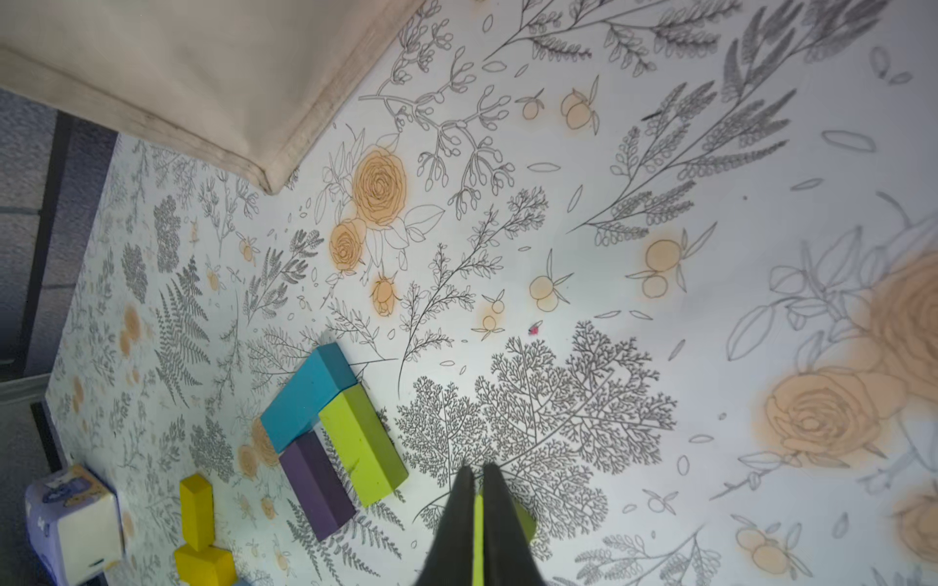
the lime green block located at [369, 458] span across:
3 cm.
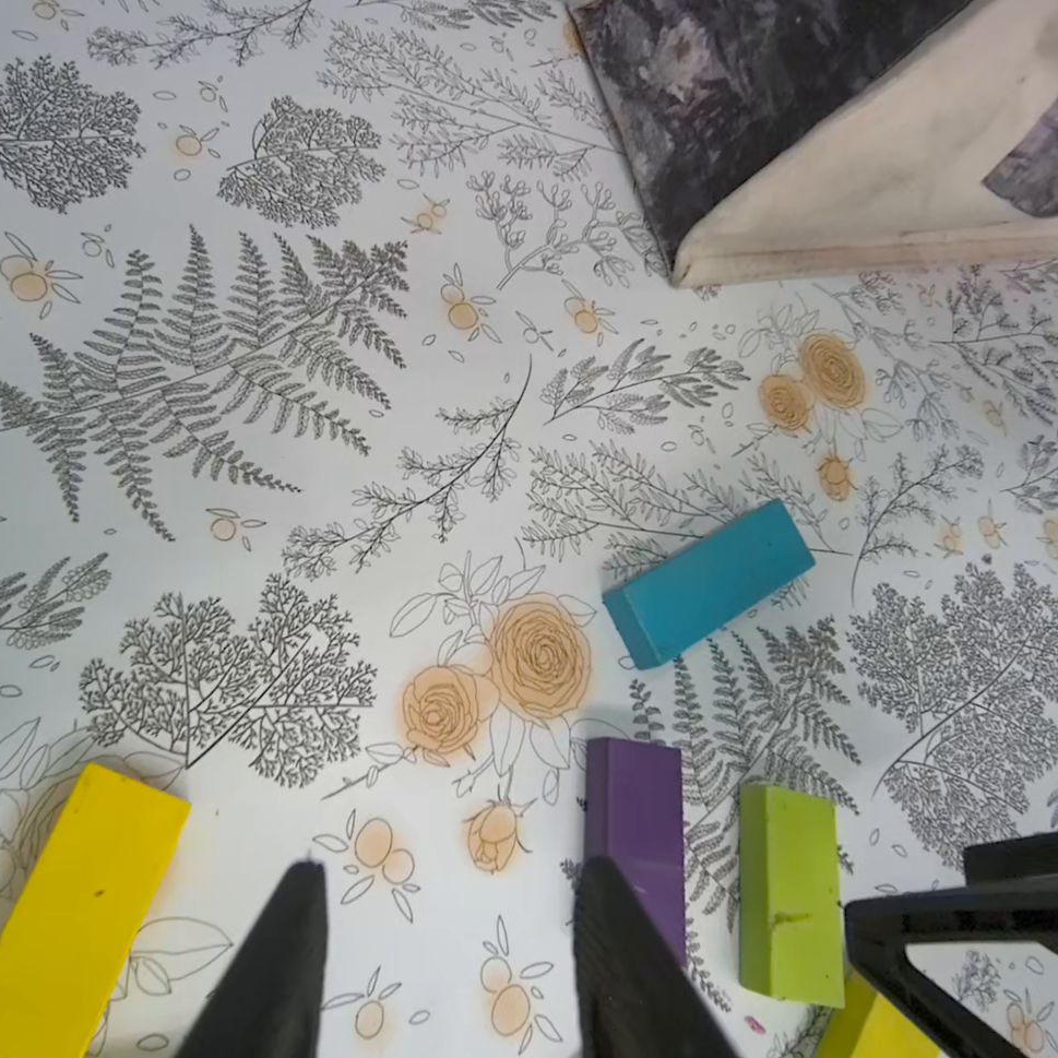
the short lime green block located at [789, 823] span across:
3 cm.
